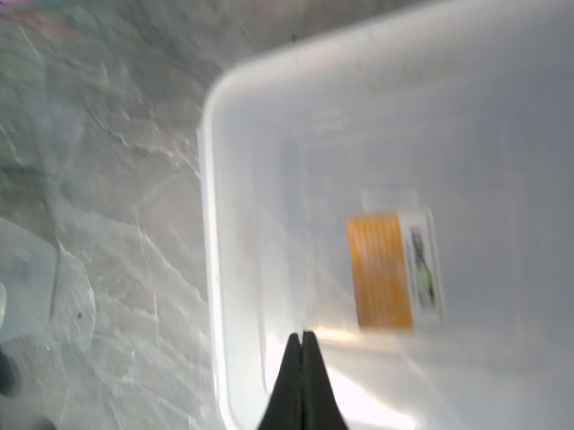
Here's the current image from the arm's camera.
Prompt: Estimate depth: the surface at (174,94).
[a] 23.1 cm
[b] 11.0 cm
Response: [a] 23.1 cm

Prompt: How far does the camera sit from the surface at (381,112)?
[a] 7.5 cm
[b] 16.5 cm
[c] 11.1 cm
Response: [b] 16.5 cm

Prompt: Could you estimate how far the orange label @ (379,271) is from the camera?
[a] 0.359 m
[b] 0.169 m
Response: [b] 0.169 m

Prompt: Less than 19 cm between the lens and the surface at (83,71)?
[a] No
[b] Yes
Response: [a] No

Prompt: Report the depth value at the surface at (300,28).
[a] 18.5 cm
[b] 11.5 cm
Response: [a] 18.5 cm

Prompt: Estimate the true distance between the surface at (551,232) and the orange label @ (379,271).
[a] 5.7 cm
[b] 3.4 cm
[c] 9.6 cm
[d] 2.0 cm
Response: [c] 9.6 cm

